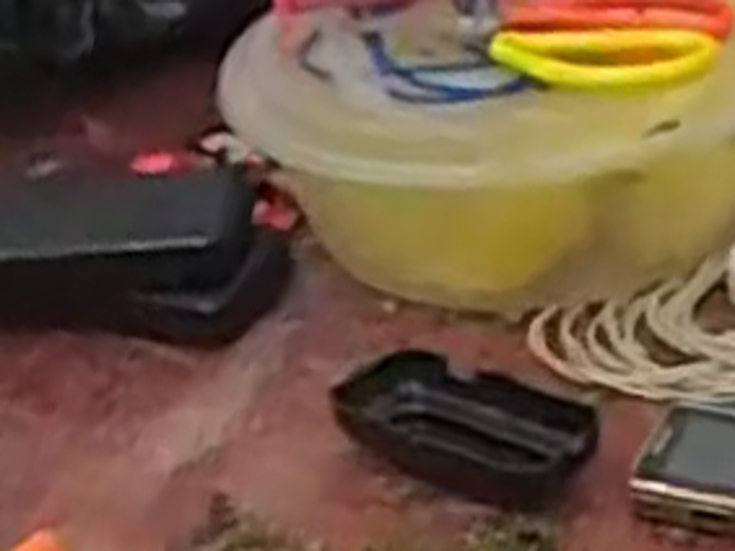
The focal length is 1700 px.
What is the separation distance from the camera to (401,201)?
0.727m

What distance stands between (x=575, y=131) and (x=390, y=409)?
0.140 meters

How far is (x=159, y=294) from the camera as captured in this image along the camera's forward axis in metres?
0.758

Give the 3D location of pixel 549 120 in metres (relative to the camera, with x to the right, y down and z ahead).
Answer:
(0.077, -0.065, 0.721)

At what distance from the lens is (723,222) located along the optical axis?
0.744m

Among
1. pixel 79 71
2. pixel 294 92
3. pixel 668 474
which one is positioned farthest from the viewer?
pixel 79 71

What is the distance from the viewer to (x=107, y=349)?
30.18 inches

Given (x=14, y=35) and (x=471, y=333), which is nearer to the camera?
(x=471, y=333)

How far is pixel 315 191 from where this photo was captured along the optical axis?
2.478 feet

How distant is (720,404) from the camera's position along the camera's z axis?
2.152 ft

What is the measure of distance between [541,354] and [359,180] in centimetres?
10.6

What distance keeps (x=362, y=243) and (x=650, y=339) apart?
14.4 cm

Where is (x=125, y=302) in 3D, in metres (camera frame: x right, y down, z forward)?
(-0.106, 0.012, 0.758)

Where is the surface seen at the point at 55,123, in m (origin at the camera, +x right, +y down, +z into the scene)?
(-0.179, -0.087, 1.004)

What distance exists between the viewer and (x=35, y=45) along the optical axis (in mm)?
1002

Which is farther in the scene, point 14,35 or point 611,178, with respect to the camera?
point 14,35

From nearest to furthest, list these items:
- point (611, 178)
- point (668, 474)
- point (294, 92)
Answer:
1. point (668, 474)
2. point (611, 178)
3. point (294, 92)

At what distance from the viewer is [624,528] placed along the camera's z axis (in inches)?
23.66

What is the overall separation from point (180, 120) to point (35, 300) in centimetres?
21.6

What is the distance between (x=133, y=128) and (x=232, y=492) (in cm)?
34.8

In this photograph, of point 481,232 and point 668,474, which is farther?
point 481,232

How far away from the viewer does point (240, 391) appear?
0.733 m

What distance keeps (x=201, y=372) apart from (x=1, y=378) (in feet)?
0.311
